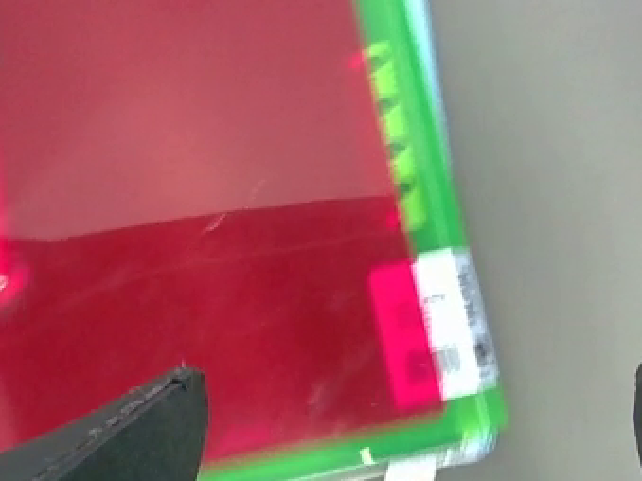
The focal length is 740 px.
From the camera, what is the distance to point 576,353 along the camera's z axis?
1.228ft

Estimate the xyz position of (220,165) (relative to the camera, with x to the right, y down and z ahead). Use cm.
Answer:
(-5.1, -3.8, 39.9)

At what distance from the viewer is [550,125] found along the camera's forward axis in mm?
390

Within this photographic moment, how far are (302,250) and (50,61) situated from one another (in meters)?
0.17

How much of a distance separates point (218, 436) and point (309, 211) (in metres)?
0.12

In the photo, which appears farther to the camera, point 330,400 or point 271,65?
point 271,65

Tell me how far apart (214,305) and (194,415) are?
0.24m

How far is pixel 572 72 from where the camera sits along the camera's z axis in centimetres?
38.9

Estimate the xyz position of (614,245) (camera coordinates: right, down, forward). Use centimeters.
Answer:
(15.4, 0.2, 37.4)

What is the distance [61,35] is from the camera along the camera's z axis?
0.42 m

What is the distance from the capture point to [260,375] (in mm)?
381

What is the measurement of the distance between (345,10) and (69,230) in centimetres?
18.6

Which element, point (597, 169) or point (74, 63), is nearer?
point (597, 169)

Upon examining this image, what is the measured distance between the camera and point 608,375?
0.37 m

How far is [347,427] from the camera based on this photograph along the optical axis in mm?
373

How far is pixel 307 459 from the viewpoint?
373 mm

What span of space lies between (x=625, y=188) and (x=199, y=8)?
245 mm

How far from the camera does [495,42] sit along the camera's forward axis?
1.324 feet

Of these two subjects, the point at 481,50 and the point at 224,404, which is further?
the point at 481,50

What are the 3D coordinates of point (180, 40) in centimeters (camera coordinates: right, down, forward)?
(-7.3, -10.5, 41.0)

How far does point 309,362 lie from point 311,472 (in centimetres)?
5.6
